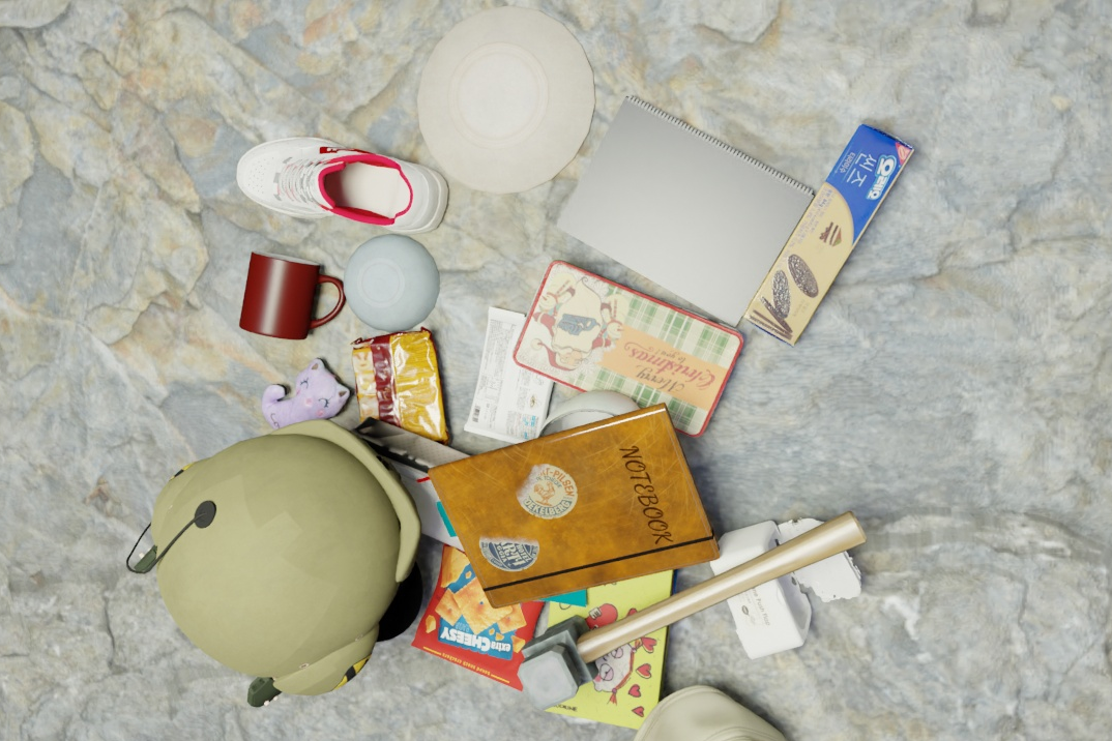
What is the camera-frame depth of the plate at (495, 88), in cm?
96.8
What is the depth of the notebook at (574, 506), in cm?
89.2
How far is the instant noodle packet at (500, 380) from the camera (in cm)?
99.0
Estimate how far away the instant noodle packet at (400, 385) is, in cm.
101.8
